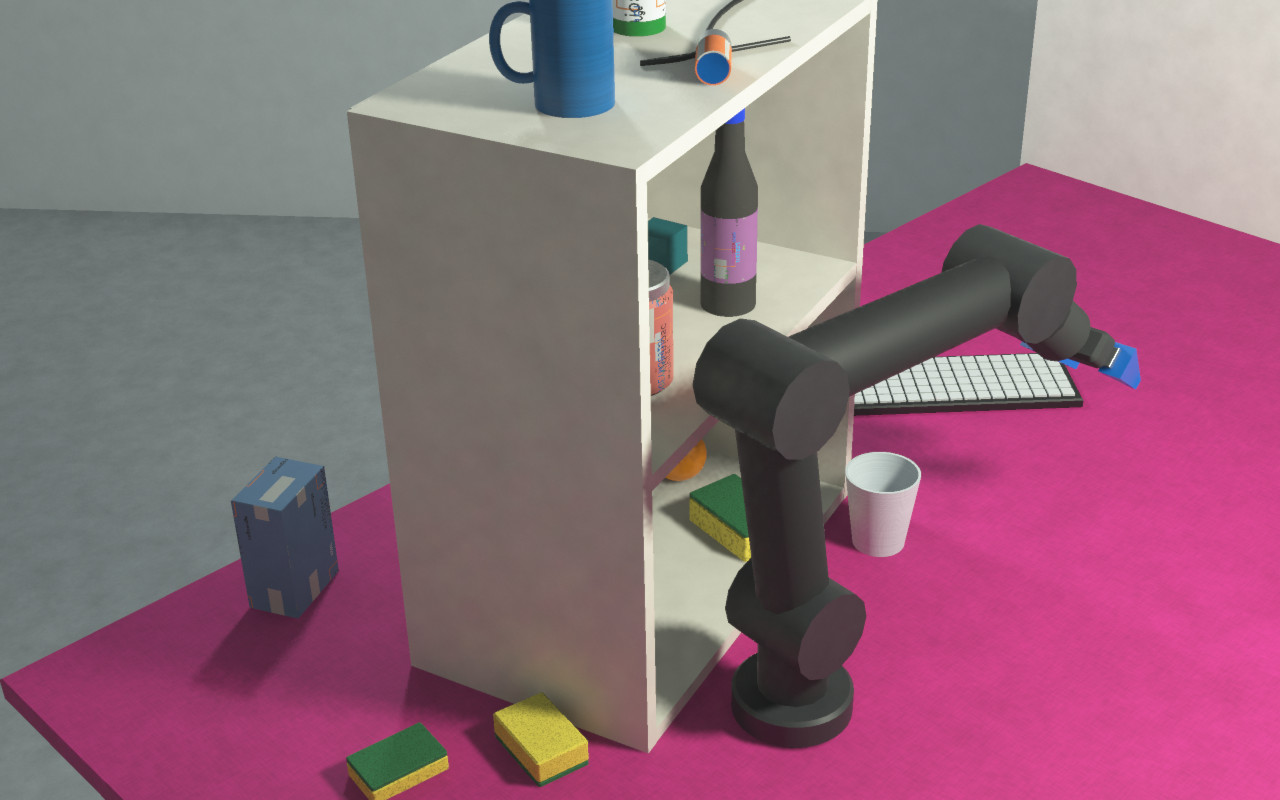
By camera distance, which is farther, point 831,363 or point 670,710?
point 670,710

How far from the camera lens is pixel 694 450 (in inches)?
79.86

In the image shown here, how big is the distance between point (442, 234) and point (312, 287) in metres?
3.042

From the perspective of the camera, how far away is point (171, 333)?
4.231m

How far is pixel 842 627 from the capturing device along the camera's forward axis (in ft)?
5.353

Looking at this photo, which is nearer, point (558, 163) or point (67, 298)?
point (558, 163)

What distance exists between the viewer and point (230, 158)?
15.597ft

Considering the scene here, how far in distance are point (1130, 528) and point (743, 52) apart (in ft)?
2.630

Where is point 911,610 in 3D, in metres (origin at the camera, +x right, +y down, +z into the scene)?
(0.305, 0.237, 1.862)

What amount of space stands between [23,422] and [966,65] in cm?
254.5

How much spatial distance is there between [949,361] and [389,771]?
1.051 metres

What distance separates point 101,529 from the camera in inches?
137.61

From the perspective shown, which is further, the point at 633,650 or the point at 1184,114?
the point at 1184,114

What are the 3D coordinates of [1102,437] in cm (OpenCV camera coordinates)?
(60.4, 4.9, 216.2)

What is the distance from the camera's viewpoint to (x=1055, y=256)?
1682mm

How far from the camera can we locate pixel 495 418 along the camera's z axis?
1557mm

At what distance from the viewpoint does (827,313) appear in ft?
6.345
